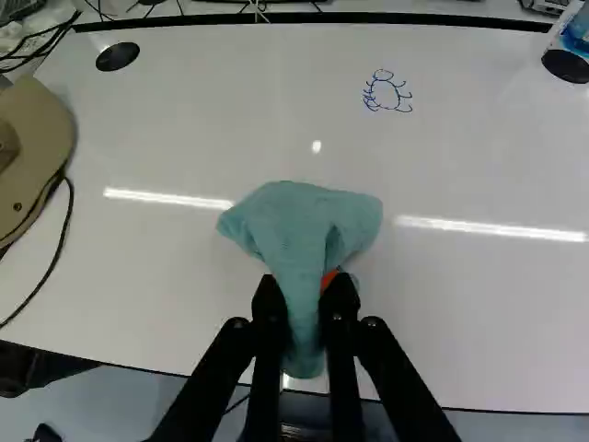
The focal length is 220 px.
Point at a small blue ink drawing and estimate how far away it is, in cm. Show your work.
Location: (386, 94)
Opposite edges: (363, 88), (408, 91)
Size in the image = √((408 − 363)² + (91 − 88)²) = 45 px
Actual size ≈ 7.1 cm
Distance from the camera = focal length × actual size / size in the image = 220 × 7.1 / 45 = 34.7 cm
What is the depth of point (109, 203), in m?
0.297
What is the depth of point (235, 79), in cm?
37.5
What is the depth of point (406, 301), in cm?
23.4
